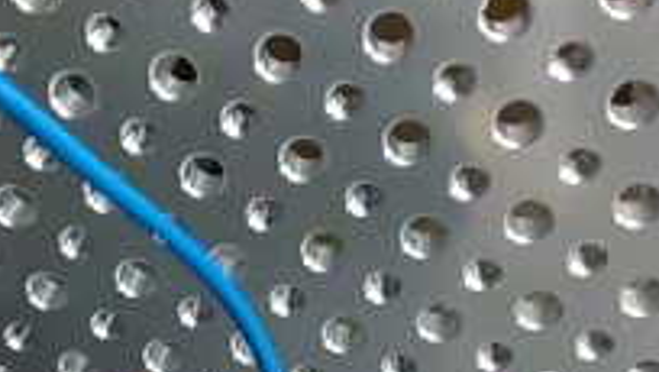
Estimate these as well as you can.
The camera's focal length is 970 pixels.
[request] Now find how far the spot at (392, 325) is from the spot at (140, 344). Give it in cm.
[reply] 5 cm.
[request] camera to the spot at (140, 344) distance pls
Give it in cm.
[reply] 21 cm.
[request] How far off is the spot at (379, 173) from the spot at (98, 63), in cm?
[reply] 6 cm.
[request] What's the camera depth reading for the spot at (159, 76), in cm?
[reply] 18 cm.
